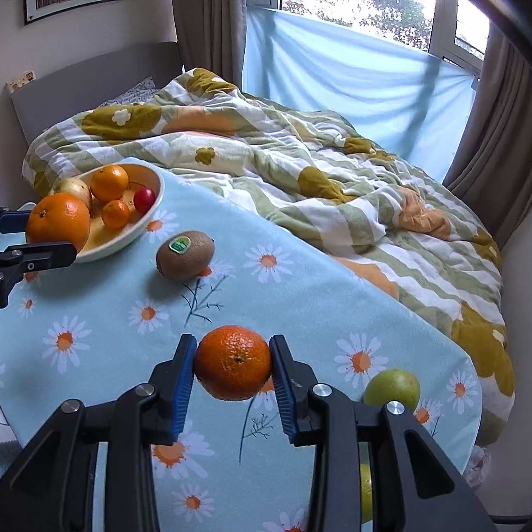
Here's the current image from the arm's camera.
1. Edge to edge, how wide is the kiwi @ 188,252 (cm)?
about 6.0 cm
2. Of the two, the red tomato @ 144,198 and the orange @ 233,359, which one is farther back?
the red tomato
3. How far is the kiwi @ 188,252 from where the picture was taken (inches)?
about 9.6 in
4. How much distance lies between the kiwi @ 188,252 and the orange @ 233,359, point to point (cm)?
about 16.0 cm
